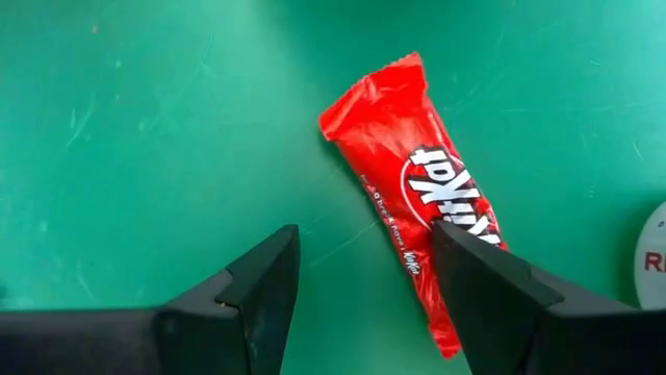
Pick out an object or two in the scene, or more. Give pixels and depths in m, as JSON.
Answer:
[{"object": "red KitKat", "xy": [421, 198], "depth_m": 0.105}]

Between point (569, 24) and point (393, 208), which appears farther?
point (569, 24)

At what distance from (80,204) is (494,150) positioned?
142 mm

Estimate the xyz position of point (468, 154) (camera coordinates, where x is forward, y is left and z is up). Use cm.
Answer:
(11.9, -4.8, 1.1)

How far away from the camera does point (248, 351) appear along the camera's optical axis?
0.061 m

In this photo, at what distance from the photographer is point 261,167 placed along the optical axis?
0.115m

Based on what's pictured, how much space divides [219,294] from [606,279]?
0.421 ft

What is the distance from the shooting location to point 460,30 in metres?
0.125

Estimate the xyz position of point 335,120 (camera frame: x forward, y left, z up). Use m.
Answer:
(0.108, -0.001, 0.021)

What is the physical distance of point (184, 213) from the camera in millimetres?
112

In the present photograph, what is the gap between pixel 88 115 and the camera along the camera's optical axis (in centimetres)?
11.4

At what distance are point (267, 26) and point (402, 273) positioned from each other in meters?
0.098

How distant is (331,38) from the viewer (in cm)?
12.2

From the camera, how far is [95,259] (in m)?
0.108

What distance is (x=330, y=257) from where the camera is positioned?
0.370 ft

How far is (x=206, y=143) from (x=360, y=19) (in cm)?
7.1
